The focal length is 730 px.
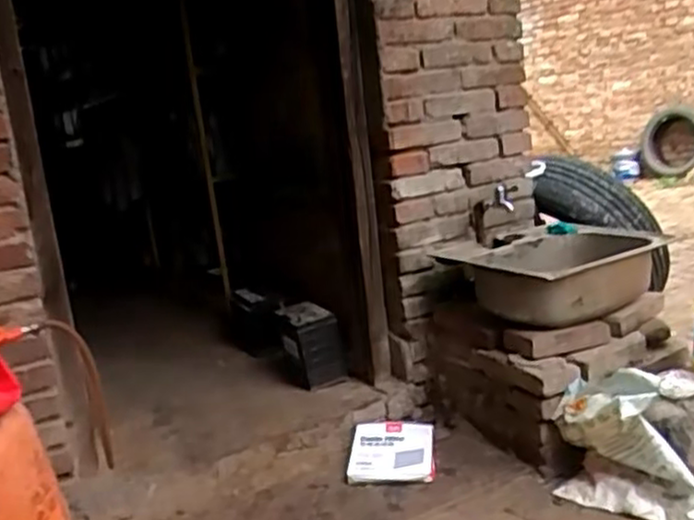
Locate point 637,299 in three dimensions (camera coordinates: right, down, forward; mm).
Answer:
(676, 91, 1693)

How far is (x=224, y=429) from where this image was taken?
6.074ft

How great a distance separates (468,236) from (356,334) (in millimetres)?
390

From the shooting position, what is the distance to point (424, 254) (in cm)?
181.3

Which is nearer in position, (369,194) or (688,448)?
(688,448)

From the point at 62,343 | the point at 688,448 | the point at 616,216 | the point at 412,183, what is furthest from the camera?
the point at 616,216

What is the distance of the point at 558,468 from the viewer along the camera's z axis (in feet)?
5.175

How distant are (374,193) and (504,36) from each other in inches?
18.95

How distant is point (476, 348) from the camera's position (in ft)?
5.664

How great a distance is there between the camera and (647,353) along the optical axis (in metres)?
1.641

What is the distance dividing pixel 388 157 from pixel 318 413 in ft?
2.193

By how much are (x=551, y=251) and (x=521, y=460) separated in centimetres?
53.8

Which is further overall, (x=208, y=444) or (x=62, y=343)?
(x=208, y=444)

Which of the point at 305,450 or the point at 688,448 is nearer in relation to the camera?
the point at 688,448

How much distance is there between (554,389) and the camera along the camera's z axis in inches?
60.92

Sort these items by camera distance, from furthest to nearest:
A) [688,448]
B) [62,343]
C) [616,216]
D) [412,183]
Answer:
1. [616,216]
2. [412,183]
3. [62,343]
4. [688,448]

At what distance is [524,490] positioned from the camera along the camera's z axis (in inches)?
61.09

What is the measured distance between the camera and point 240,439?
5.874ft

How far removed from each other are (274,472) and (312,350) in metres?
0.362

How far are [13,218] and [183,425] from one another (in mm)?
718

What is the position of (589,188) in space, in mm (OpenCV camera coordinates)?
(668, -197, 2002)

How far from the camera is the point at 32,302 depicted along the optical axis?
4.980ft

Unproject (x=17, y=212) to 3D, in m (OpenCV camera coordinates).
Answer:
(-0.670, -0.097, 1.485)
